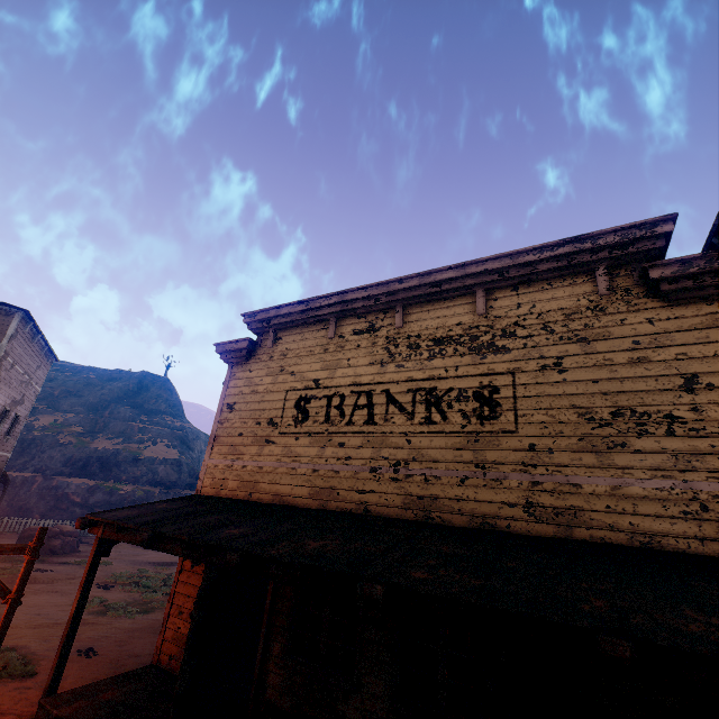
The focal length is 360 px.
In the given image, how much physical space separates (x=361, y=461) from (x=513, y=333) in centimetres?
362

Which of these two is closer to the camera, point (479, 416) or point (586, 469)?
point (586, 469)

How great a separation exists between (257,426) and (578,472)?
21.1ft

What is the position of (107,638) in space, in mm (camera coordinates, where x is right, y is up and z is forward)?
(-7503, -8306, 10695)

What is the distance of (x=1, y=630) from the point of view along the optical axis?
249 inches

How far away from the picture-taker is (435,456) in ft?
20.2

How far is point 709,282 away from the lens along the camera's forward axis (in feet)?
16.4

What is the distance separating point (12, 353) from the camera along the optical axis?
1716 cm

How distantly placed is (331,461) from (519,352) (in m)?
4.04

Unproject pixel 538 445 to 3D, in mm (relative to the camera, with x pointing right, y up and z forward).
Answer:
(2716, -1303, 5449)

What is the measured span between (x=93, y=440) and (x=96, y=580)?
29088 mm

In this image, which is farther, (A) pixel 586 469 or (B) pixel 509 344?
(B) pixel 509 344

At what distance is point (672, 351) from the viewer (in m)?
5.08

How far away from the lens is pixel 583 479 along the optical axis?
500 cm

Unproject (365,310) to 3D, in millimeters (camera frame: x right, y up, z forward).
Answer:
(138, 1094, 8047)

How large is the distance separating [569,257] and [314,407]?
562cm

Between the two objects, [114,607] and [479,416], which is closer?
[479,416]

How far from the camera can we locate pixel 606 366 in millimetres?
5418

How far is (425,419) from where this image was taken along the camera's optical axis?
6496mm

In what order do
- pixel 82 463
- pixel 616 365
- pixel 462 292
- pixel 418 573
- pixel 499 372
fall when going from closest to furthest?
pixel 418 573
pixel 616 365
pixel 499 372
pixel 462 292
pixel 82 463

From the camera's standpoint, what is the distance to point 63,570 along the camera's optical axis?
17.3 meters

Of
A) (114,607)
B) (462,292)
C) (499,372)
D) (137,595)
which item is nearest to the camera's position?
(499,372)

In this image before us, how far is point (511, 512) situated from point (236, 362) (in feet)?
24.4
